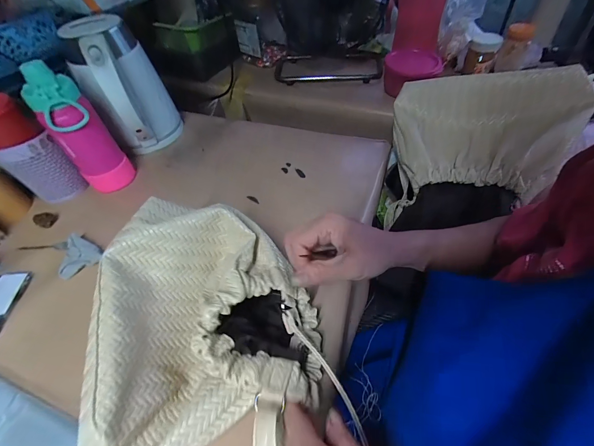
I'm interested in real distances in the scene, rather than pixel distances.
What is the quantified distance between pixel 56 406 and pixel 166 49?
82.3 centimetres

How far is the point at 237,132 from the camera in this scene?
24.68 inches

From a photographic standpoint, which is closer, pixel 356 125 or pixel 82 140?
pixel 82 140

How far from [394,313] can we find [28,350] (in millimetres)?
483

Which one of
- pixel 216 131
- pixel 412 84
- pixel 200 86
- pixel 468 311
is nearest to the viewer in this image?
pixel 468 311

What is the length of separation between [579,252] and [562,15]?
954mm

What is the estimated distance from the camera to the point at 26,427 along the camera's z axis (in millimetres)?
332

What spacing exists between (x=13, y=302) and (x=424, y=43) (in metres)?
1.140

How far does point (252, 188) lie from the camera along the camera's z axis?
571 millimetres

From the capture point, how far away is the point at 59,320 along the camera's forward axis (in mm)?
412

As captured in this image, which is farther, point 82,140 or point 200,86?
point 200,86

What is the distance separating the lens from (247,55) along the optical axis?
0.896 metres

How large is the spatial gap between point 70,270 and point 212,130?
1.173 ft

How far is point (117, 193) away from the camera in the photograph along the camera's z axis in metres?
0.580

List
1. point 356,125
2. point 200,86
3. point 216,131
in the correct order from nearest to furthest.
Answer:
1. point 216,131
2. point 356,125
3. point 200,86

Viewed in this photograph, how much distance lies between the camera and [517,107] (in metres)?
0.511

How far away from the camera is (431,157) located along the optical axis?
20.46 inches

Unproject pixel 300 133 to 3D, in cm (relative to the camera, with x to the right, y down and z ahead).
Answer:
(0.7, -18.6, 62.8)

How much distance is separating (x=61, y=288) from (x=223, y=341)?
0.299m

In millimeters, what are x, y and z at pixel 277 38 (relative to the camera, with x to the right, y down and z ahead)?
(-58, -557, 922)

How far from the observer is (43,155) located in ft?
1.668

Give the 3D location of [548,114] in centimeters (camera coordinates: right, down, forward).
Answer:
(41.3, -17.8, 48.0)

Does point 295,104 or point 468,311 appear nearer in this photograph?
point 468,311
